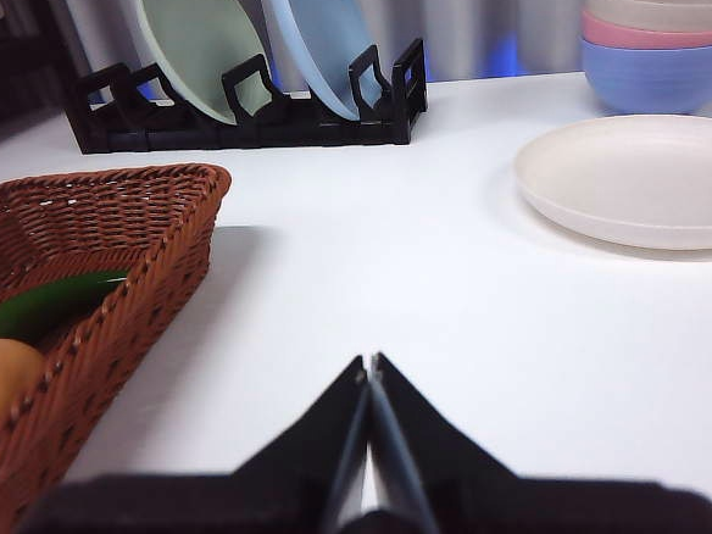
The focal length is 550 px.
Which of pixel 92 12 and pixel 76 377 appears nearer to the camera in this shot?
pixel 76 377

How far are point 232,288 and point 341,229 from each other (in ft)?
0.326

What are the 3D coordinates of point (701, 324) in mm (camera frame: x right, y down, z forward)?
(178, 30, 280)

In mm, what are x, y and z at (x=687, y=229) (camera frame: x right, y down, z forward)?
(188, -21, 309)

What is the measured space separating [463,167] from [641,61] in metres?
0.174

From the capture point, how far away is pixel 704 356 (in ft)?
0.860

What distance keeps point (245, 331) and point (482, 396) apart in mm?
147

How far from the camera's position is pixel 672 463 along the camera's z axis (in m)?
0.218

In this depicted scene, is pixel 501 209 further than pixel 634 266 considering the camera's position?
Yes

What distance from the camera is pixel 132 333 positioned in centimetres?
28.5

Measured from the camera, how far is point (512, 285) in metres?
0.333

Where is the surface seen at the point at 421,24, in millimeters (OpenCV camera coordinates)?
(85, -315, 712)

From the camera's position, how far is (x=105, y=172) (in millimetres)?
408

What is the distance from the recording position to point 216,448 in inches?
10.20

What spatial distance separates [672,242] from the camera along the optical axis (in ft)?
1.042

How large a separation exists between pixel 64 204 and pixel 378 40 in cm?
47.5

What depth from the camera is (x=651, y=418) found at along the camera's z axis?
237 millimetres

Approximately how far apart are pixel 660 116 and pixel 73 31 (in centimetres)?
79.8

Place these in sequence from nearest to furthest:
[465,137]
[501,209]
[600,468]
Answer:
[600,468], [501,209], [465,137]

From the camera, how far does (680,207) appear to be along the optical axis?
371 millimetres

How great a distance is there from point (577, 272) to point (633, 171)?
14.3 cm

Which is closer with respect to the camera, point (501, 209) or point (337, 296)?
point (337, 296)

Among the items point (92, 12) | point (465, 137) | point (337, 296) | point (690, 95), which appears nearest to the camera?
point (337, 296)
